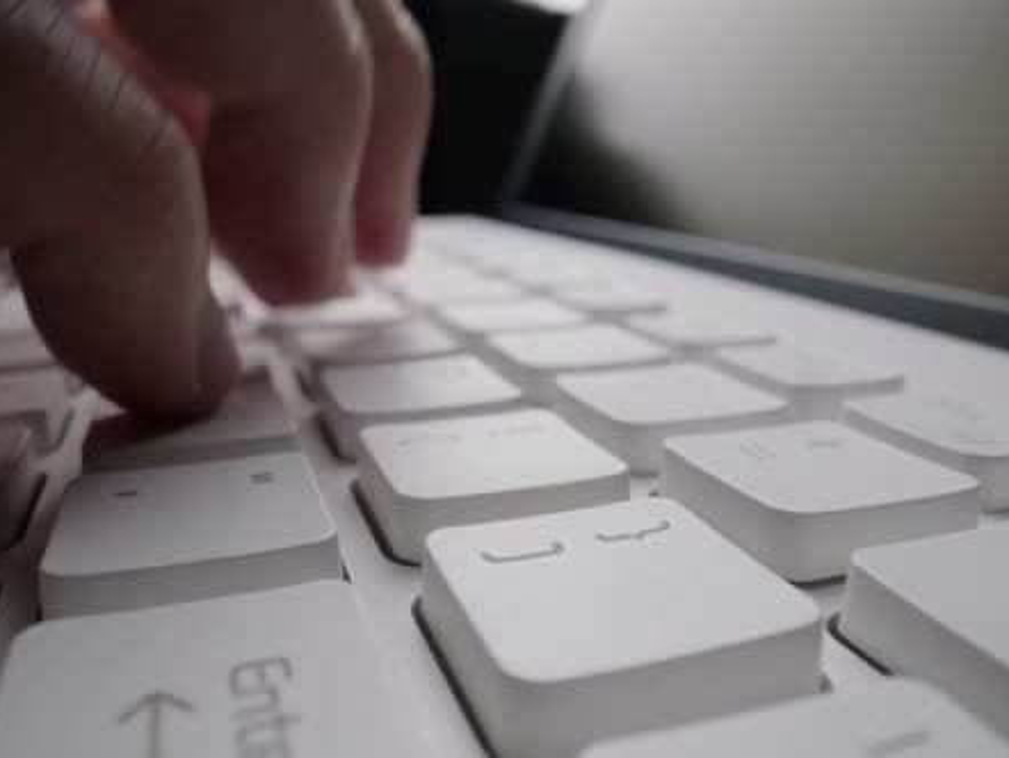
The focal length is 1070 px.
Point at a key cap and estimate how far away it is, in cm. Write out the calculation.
Position in the image: (813, 494)
Endpoints: (660, 480), (980, 507)
Size in the image = √((980 − 660)² + (507 − 480)²) = 321 px
Real size ≈ 1.6 cm
Depth = focal length × real size / size in the image = 1070 × 1.6 / 321 = 5.3 cm
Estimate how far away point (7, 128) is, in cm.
5.2
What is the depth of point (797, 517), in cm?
5.0
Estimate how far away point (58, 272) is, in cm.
6.2
